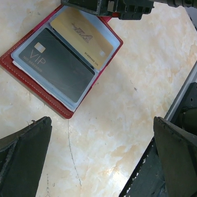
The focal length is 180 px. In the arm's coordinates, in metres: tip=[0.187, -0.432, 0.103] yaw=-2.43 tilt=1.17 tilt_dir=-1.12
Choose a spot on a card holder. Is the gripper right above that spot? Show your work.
Card holder: pixel (7, 61)
Going straight down, the gripper lands at: (64, 127)
Gap right in the image: about -0.073 m
Gap up in the image: about 0.067 m
Image right, in the arm's axes = (cos(yaw), sin(yaw)) = (cos(-2.43), sin(-2.43)) = (-0.757, -0.653)
Image up, in the arm's axes = (-sin(yaw), cos(yaw)) = (0.653, -0.757)
Move = gap right * image right + gap up * image up = -0.073 * (-0.757, -0.653) + 0.067 * (0.653, -0.757) = (0.099, -0.003) m
Target = tip + move = (0.187, -0.432) + (0.099, -0.003) = (0.286, -0.435) m
Distance to move = sqrt(0.099^2 + (-0.003)^2) = 0.099 m
Lined up (within 0.02 m)? 0.099 >= 0.02, so no
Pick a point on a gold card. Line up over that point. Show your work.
Gold card: pixel (83, 37)
Going straight down, the gripper lands at: (64, 127)
Gap right in the image: about 0.013 m
Gap up in the image: about 0.121 m
Image right, in the arm's axes = (cos(yaw), sin(yaw)) = (cos(-2.43), sin(-2.43)) = (-0.757, -0.653)
Image up, in the arm's axes = (-sin(yaw), cos(yaw)) = (0.653, -0.757)
Move = gap right * image right + gap up * image up = 0.013 * (-0.757, -0.653) + 0.121 * (0.653, -0.757) = (0.069, -0.100) m
Target = tip + move = (0.187, -0.432) + (0.069, -0.100) = (0.256, -0.532) m
Distance to move = sqrt(0.069^2 + (-0.100)^2) = 0.121 m
Already lined up (within 0.02 m)? 0.121 >= 0.02, so no
